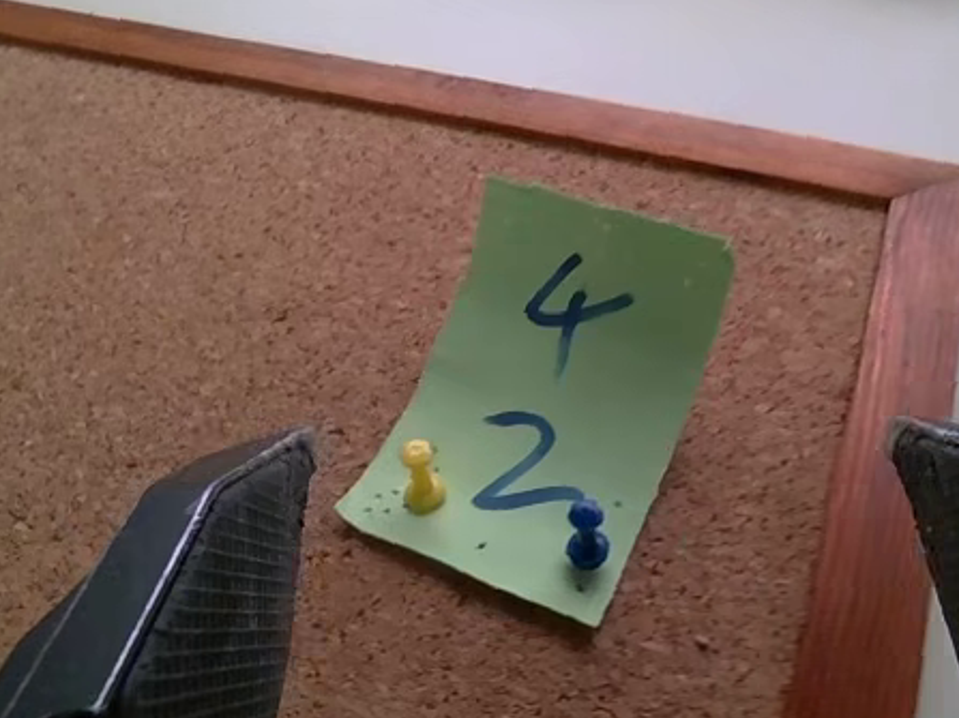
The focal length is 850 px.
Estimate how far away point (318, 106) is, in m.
0.23
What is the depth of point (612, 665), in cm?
13.3
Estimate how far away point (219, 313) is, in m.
0.18
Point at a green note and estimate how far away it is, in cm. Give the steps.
Location: (571, 346)
Opposite edges: (466, 572), (618, 210)
Size in the image = sqrt((618 - 466)**2 + (572 - 210)**2) = 393 px
Real size ~ 7.1 cm
Distance = focal length * real size / size in the image = 850 * 7.1 / 393 = 15.4 cm
